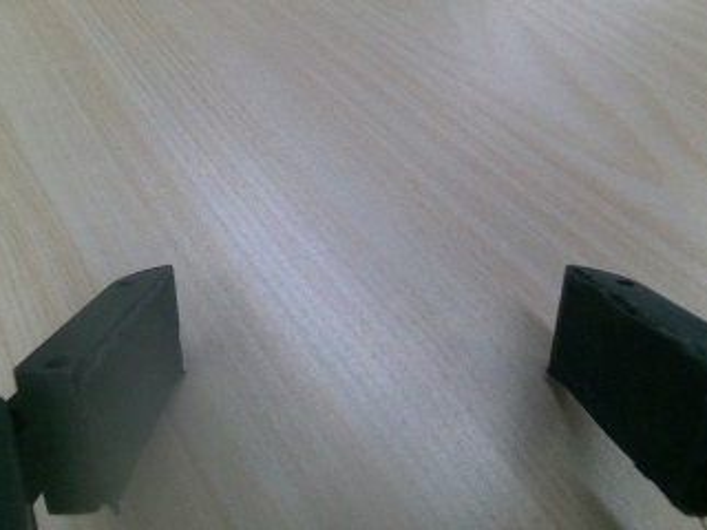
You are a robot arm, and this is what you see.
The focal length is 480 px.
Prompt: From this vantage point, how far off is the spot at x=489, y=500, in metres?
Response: 0.093m or so.

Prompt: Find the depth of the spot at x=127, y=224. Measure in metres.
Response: About 0.119m from the camera.

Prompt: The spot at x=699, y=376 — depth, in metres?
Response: It's about 0.064m away.

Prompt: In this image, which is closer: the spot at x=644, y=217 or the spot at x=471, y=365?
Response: The spot at x=471, y=365 is nearer the lens.

